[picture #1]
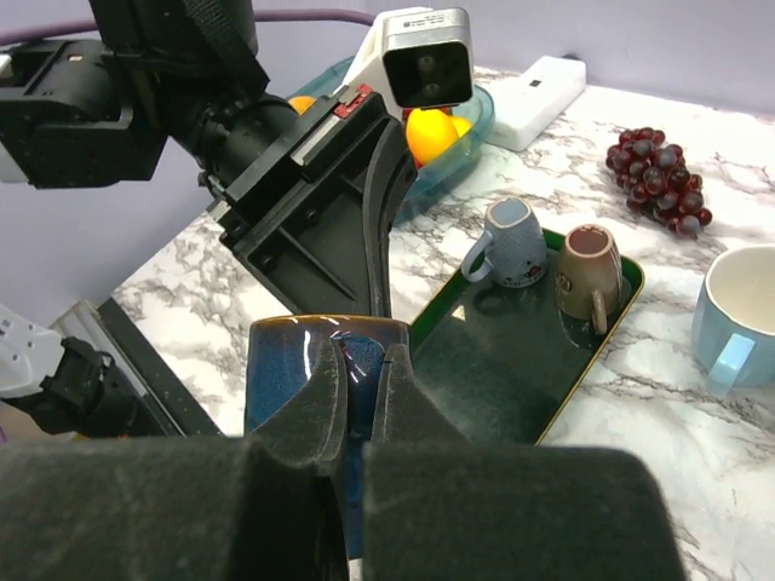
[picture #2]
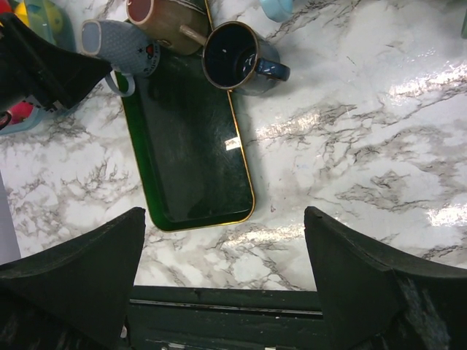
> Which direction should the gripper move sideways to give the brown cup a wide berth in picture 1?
Left
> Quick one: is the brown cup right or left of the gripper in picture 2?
Left
